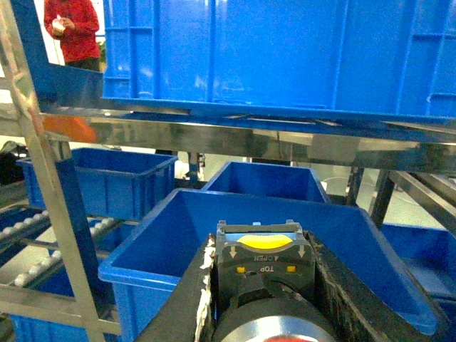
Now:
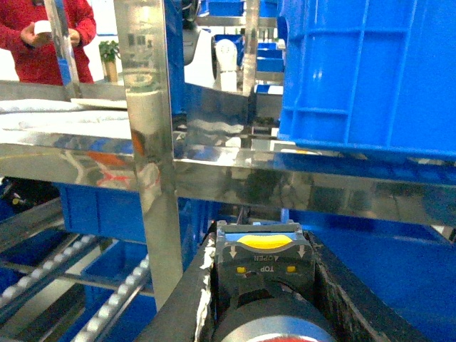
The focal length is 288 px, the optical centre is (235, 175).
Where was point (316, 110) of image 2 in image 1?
[113, 78]
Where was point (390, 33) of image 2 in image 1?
[147, 30]
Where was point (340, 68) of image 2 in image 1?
[124, 52]
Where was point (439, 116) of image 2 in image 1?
[185, 81]
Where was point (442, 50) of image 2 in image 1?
[177, 40]
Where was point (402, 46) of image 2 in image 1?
[155, 38]
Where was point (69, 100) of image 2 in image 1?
hidden
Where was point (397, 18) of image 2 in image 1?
[149, 21]
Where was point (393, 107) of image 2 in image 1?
[156, 75]
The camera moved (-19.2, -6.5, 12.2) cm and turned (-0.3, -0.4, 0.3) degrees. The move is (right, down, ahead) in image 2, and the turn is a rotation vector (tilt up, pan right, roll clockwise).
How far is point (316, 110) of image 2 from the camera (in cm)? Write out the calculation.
Same point in image 1: (113, 78)
Lens distortion: small
Without the rotation = (113, 78) rotated by (0.3, 0.4, -0.3) degrees = (115, 77)
Shift in x = 115 - 316 = -201 px
Pixels from centre = 115 - 235 = -120 px
Depth = (focal length × move right - pixels from centre × move ahead) / shift = (288 × (-19.2) - (-120) × 12.2) / (-201) = (-5529.6 - (-1464)) / (-201) = -4065.6 / (-201) = 20.2 cm
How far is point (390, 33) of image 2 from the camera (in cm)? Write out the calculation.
Same point in image 1: (147, 30)
Lens distortion: small
Without the rotation = (147, 30) rotated by (0.3, 0.4, -0.3) degrees = (148, 29)
Shift in x = 148 - 390 = -242 px
Pixels from centre = 148 - 235 = -87 px
Depth = (focal length × move right - pixels from centre × move ahead) / shift = (288 × (-19.2) - (-87) × 12.2) / (-242) = (-5529.6 - (-1061.4)) / (-242) = -4468.2 / (-242) = 18.5 cm
